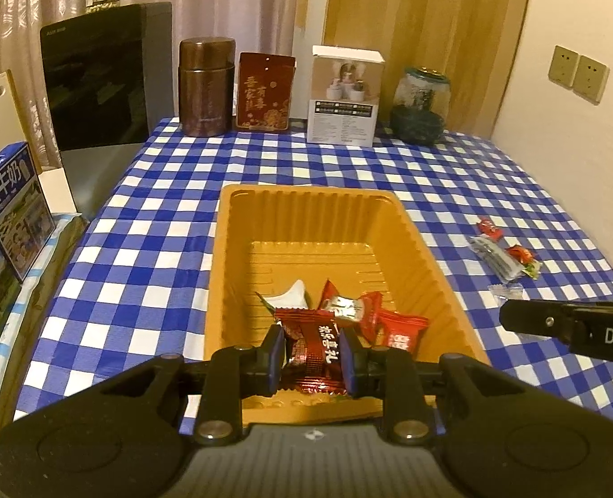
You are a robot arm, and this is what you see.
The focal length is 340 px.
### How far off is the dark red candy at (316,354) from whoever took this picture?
0.143 m

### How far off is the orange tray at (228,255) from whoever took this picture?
0.303 m

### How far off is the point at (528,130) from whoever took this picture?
0.659 m

